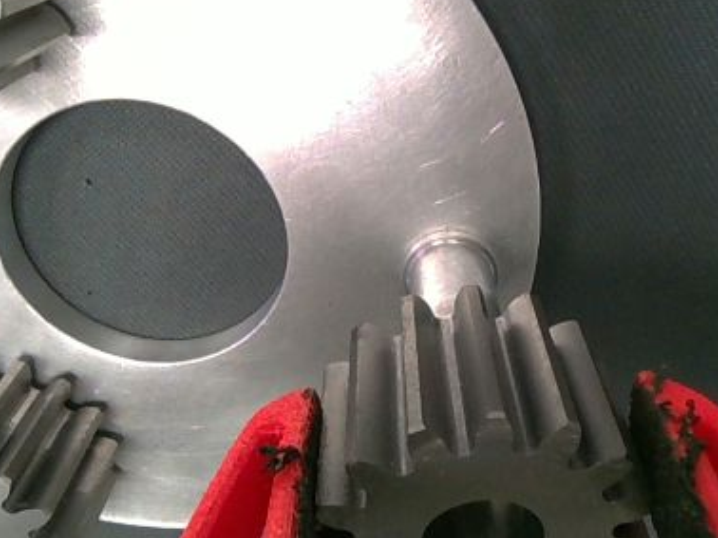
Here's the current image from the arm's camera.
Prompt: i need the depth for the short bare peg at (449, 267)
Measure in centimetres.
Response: 12.0

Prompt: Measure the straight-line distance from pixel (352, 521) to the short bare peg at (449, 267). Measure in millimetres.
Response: 48

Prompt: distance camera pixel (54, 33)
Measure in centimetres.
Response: 10.3

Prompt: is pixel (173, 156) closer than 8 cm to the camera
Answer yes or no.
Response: No.

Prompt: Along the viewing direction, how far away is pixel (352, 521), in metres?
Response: 0.086

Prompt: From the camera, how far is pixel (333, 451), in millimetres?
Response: 88

